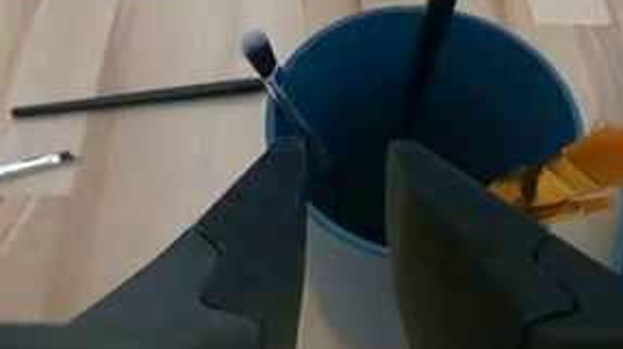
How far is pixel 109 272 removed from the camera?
0.989 ft

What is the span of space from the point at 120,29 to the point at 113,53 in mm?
18

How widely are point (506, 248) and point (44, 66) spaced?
33.8 centimetres

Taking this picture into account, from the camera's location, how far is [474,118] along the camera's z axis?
0.763 feet

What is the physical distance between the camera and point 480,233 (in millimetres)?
76

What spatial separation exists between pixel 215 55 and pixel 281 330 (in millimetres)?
301

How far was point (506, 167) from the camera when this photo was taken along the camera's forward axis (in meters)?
0.23

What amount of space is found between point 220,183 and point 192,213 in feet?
0.06

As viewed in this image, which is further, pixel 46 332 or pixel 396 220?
pixel 396 220

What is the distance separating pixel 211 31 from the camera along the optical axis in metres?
0.38

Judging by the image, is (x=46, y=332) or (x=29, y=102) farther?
(x=29, y=102)

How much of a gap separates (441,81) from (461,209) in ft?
0.50

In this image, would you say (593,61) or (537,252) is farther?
(593,61)

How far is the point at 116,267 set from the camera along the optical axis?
0.993 ft

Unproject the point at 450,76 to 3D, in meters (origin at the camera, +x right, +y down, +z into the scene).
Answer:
(0.045, -0.032, 0.226)

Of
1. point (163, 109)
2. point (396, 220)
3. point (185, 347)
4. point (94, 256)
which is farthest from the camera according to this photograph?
point (163, 109)

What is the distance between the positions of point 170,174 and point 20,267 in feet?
0.25

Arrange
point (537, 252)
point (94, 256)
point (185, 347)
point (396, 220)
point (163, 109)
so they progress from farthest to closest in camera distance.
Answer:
point (163, 109) > point (94, 256) > point (396, 220) > point (537, 252) > point (185, 347)

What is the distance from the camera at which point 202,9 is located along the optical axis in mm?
383

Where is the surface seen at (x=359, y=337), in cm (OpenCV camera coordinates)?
(1.8, 6.3, 28.5)

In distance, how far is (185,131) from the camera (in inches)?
13.38

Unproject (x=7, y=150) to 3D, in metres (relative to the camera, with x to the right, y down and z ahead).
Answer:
(-0.147, -0.012, 0.335)

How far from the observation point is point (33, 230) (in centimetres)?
31.2
